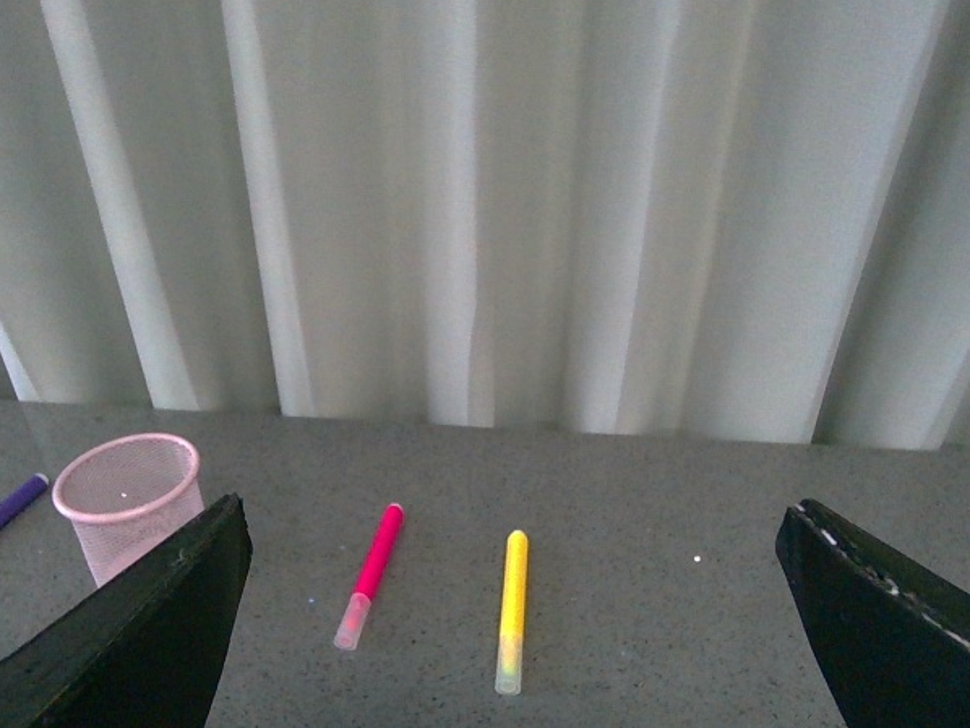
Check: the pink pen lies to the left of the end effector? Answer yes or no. yes
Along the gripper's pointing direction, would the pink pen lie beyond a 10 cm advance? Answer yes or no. yes
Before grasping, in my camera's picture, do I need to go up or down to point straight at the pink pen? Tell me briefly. Needs to go down.
